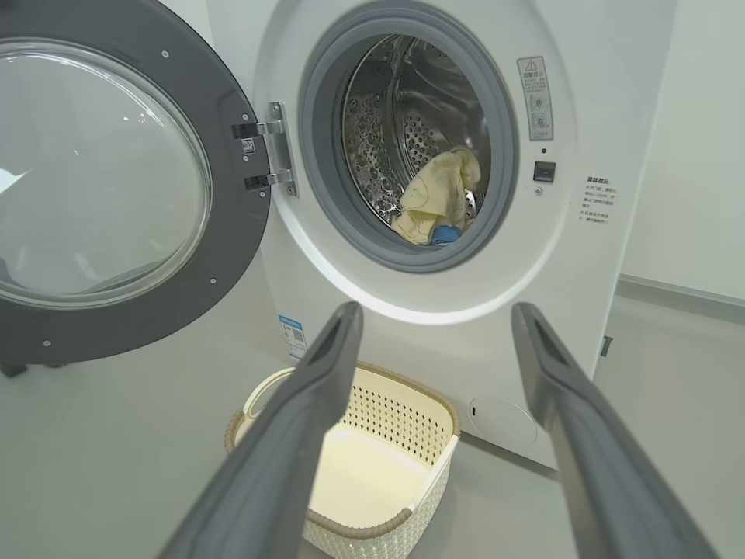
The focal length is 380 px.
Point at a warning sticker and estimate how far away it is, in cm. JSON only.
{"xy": [531, 64], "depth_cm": 35.4}
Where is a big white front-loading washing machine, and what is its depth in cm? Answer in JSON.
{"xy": [120, 146], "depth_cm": 40.3}
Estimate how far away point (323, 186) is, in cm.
55.3
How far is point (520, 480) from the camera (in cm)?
57.1
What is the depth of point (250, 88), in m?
0.51
